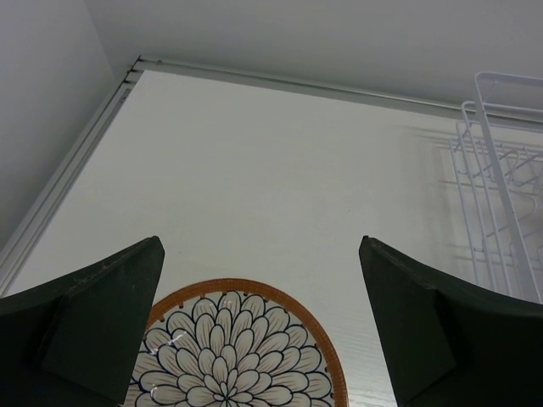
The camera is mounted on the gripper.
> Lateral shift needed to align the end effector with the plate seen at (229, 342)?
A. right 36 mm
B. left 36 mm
B
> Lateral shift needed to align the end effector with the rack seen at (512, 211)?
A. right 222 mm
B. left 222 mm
A
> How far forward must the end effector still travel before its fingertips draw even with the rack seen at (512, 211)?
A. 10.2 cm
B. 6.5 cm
A
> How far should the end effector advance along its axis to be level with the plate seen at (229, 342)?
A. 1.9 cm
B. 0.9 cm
A
